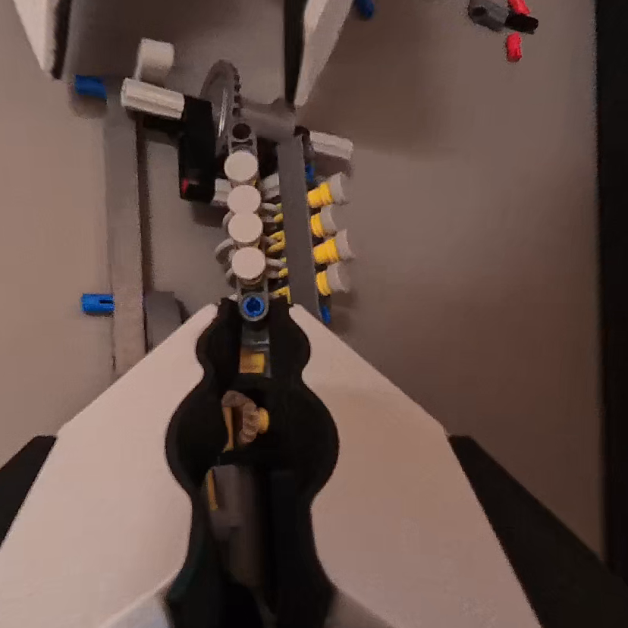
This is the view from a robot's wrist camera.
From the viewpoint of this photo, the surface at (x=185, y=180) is 16.4 centimeters away.
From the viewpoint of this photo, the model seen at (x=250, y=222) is 14.3 centimeters away.
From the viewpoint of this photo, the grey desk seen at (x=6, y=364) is 14.6 centimeters away.
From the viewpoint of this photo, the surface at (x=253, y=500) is 15.9 centimeters away.
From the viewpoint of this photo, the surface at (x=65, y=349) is 15.4 centimeters away.
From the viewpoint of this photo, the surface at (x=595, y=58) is 30.7 centimeters away.
